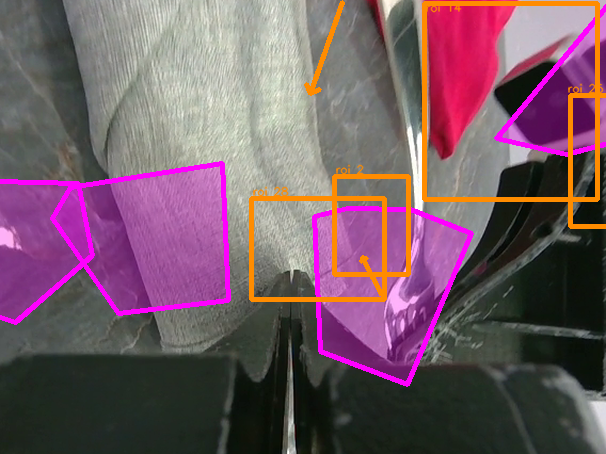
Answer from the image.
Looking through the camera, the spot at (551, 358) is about 169 millimeters away.
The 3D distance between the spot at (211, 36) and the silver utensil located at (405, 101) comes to 172 millimeters.
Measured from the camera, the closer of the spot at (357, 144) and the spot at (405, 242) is the spot at (357, 144).
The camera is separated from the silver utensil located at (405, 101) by 273 millimeters.
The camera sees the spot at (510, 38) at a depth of 476 millimeters.
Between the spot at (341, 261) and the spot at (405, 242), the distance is 134 millimeters.
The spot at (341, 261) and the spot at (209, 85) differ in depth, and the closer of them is the spot at (209, 85).
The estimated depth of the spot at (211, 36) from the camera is 131 millimeters.
